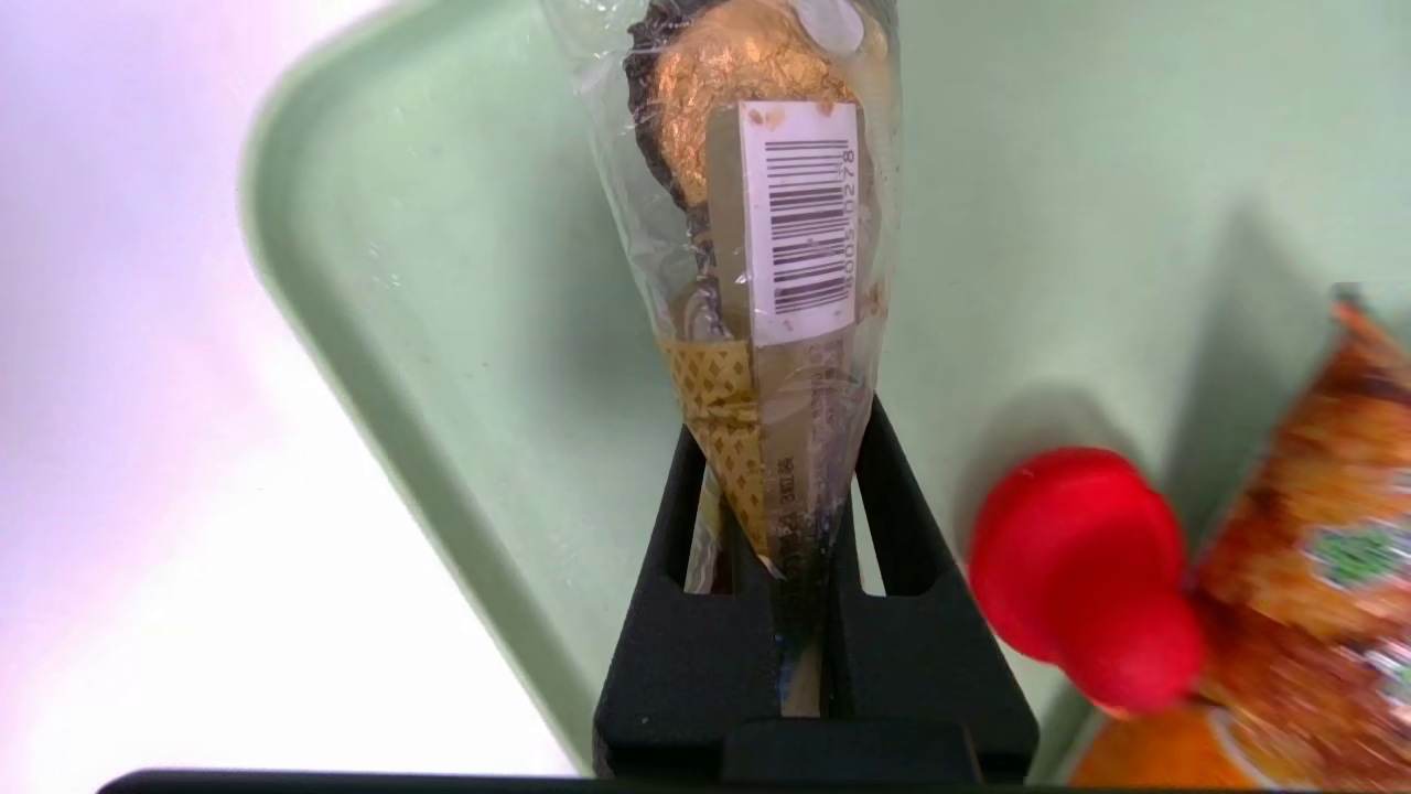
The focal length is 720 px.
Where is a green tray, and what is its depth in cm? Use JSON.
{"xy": [440, 365], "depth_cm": 15.6}
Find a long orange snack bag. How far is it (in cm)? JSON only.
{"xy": [1313, 485], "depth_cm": 12.5}
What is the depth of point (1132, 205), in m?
0.16
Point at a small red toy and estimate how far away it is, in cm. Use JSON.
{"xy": [1086, 572], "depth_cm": 14.1}
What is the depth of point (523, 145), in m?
0.15
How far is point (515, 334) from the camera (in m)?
0.16
